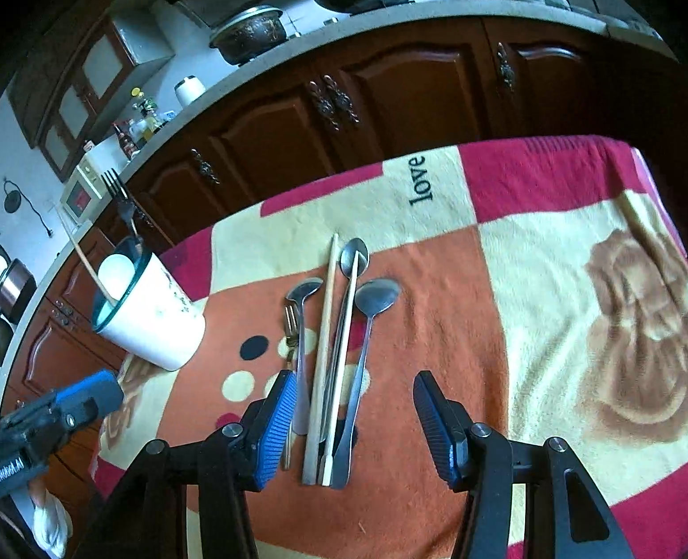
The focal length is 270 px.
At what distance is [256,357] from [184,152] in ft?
2.44

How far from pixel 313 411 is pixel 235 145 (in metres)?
0.73

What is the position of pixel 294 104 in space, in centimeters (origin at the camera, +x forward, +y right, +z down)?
(56.6, -12.0, -43.3)

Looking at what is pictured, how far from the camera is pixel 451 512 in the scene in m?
0.10

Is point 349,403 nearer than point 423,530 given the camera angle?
No

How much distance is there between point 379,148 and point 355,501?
27.56 inches

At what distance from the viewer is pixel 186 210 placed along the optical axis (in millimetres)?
829

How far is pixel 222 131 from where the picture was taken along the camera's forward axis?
61.9 cm

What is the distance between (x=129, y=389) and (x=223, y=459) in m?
0.40

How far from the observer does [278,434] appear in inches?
3.32

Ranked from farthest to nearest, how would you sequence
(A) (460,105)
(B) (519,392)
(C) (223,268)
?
(A) (460,105) > (C) (223,268) > (B) (519,392)

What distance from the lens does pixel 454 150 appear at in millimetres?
251

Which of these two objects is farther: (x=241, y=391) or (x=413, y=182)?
(x=413, y=182)

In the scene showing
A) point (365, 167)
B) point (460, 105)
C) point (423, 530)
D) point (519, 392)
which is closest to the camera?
point (423, 530)

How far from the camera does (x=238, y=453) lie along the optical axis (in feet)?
0.21

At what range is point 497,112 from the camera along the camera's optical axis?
0.50 metres

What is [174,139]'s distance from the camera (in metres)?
0.62

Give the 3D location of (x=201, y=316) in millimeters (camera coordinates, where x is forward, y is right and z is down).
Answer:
(319, -185, 44)

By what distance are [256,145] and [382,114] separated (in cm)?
33.8

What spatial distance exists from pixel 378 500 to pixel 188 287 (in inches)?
15.01

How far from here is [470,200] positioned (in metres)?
0.24

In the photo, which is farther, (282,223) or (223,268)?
(223,268)

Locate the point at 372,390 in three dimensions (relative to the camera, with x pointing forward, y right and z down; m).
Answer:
(0.177, 0.019, 0.076)
